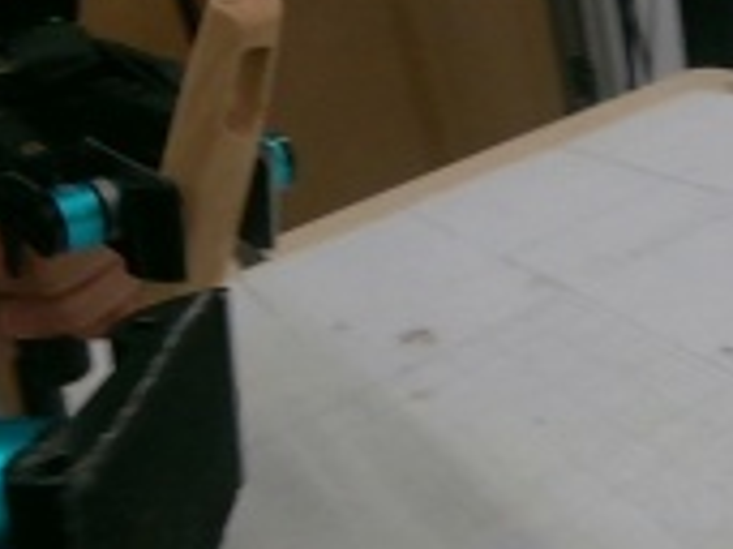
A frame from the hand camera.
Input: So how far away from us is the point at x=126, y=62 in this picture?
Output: ~11.5 in
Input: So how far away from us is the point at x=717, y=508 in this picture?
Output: ~11.9 in
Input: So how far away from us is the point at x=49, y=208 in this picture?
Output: ~8.6 in
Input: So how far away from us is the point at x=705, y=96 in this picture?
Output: ~27.4 in
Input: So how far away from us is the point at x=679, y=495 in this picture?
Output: ~12.4 in
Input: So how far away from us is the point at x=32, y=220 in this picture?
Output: ~8.7 in
